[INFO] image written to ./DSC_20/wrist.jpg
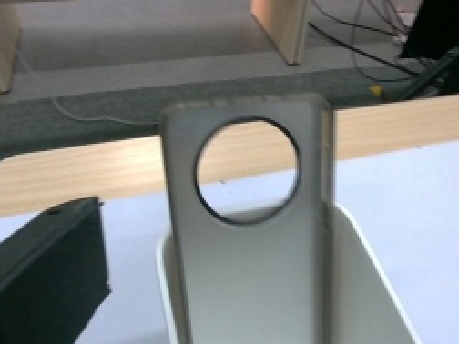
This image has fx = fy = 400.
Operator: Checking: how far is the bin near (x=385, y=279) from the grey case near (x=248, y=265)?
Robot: about 6.5 centimetres
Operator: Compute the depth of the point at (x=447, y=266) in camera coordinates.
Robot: about 28.5 centimetres
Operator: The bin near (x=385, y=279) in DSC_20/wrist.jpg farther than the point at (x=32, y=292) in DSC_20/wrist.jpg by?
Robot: about 10.1 centimetres
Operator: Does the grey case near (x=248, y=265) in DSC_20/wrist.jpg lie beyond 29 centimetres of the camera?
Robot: no
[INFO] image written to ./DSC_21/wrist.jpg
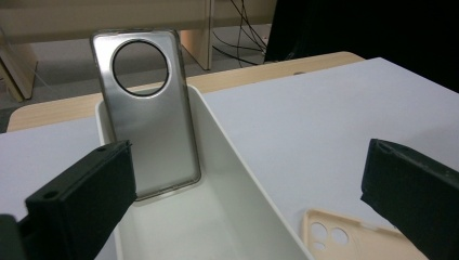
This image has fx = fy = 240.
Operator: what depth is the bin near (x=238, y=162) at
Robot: about 18.4 centimetres
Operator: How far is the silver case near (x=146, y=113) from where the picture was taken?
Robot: about 23.4 centimetres
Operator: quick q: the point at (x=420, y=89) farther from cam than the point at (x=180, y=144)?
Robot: yes
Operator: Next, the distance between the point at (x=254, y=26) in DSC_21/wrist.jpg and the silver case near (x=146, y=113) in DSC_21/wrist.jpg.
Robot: about 215.2 centimetres
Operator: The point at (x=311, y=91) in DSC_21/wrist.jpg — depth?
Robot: about 45.3 centimetres
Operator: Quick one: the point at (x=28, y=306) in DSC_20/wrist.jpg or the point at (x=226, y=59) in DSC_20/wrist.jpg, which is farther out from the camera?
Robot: the point at (x=226, y=59) in DSC_20/wrist.jpg
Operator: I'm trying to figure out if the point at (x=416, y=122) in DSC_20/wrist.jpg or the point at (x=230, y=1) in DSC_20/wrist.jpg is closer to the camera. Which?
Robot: the point at (x=416, y=122) in DSC_20/wrist.jpg
